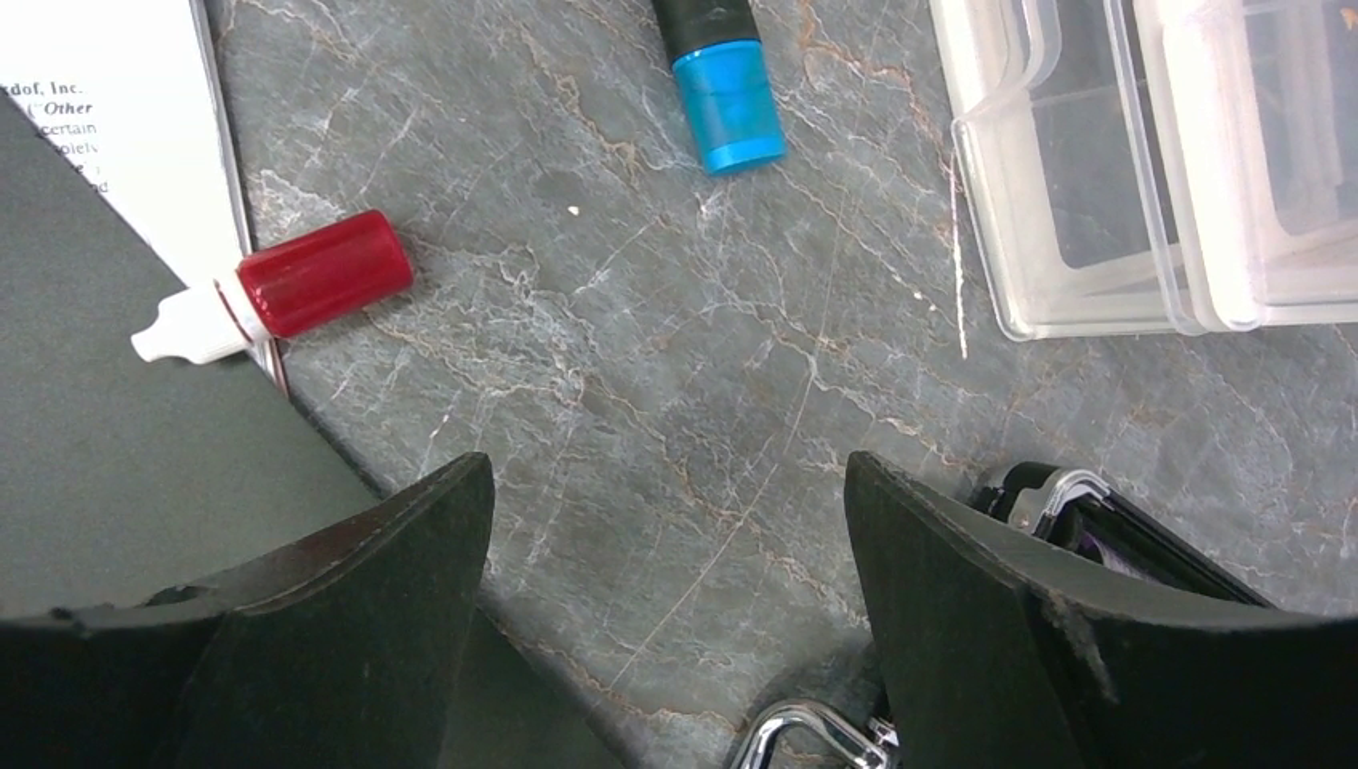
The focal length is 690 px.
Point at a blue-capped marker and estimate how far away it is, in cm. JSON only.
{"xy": [737, 112], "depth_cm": 18.9}
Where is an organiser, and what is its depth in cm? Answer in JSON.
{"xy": [1157, 112], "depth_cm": 17.0}
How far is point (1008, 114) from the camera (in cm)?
21.0
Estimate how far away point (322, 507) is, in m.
0.172
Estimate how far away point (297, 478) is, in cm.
17.0
